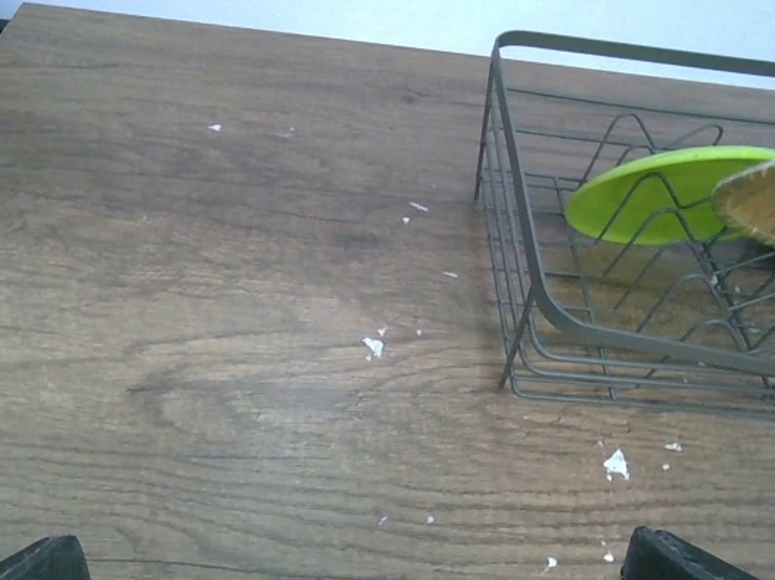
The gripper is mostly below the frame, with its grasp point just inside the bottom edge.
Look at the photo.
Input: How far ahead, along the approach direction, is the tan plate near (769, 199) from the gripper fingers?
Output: 23.8 cm ahead.
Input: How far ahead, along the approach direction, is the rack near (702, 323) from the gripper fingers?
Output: 30.7 cm ahead.
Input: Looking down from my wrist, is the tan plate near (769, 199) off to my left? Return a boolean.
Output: False
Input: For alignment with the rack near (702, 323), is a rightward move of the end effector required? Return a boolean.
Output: True
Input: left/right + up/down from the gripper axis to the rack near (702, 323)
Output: The gripper should go 24.7 cm right and 7.6 cm down.
